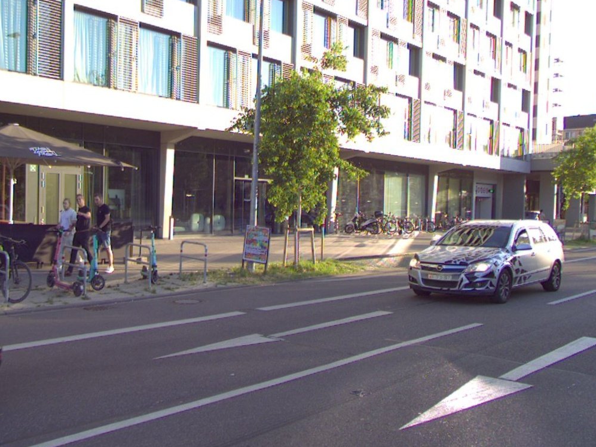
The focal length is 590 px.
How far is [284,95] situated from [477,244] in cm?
549

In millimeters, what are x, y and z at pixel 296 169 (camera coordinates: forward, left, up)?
(15441, 87, 1337)

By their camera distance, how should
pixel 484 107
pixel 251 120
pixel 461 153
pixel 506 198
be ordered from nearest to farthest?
pixel 251 120, pixel 461 153, pixel 484 107, pixel 506 198

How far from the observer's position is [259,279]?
13910 millimetres

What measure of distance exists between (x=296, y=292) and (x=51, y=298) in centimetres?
479

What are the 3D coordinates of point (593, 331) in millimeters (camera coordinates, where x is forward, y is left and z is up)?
(8549, -3767, -1357)

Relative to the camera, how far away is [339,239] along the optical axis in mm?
26261

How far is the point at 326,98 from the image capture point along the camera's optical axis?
15.4m

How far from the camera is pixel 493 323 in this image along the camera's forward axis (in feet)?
29.4

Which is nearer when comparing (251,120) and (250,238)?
(250,238)

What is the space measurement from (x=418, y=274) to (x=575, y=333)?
395 cm

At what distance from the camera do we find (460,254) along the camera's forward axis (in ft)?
38.1

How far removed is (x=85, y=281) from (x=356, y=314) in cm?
504

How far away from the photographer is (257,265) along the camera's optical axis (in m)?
16.1

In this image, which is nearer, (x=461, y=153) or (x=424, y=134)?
(x=424, y=134)

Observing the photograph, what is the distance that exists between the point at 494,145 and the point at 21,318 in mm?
40143

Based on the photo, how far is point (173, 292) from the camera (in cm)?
1163

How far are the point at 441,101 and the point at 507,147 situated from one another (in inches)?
446

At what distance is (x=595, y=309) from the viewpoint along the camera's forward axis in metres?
10.6

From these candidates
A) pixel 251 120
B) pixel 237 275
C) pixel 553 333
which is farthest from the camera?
pixel 251 120

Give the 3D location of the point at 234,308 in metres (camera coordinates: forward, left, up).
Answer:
(9.81, 1.07, -1.36)

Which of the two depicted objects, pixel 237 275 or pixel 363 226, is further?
pixel 363 226

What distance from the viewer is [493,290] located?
11.4 m
